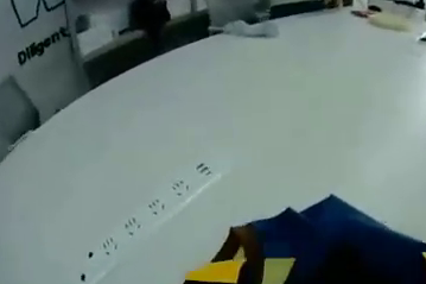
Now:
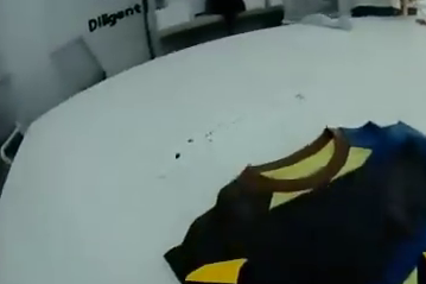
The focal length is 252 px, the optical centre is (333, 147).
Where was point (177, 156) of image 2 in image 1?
[82, 277]
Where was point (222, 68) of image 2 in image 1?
[122, 120]
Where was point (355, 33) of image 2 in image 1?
[283, 39]
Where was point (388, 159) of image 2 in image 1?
[316, 272]
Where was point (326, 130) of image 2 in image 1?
[231, 230]
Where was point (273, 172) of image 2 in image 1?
out of view
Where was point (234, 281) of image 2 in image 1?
on the gripper
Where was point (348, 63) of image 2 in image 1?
[265, 92]
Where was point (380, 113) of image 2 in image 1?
[303, 180]
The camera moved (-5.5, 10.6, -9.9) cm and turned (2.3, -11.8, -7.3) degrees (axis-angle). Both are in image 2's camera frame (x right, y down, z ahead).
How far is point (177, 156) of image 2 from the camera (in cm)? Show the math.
Same point in image 1: (82, 277)
Lens distortion: too large to triangulate
Depth by eye: about 29.1 cm
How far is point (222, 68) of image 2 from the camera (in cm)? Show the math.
Same point in image 1: (122, 120)
Lens distortion: too large to triangulate
Depth by eye: about 54.2 cm
